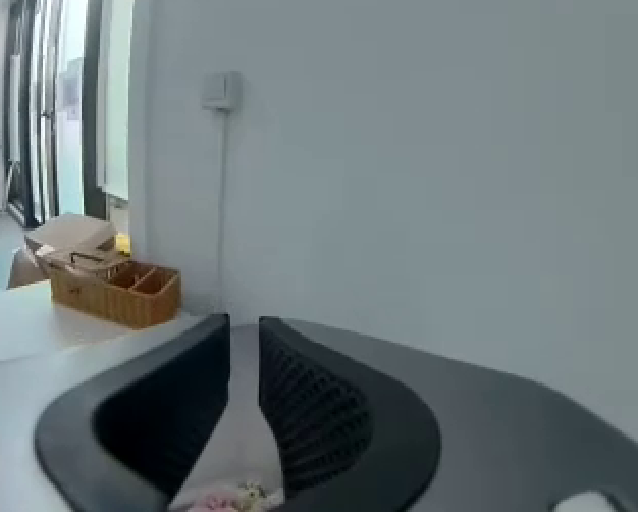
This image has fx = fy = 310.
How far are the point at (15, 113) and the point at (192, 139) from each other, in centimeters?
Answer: Best guess: 370.4 centimeters.
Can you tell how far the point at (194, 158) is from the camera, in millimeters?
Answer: Depth: 679 millimeters.
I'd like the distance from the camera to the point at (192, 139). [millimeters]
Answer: 663 millimeters.
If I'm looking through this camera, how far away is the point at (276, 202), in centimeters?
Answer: 62.5 centimeters or so.
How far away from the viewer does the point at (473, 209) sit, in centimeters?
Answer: Around 48.1 centimeters.
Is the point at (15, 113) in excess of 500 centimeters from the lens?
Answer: No
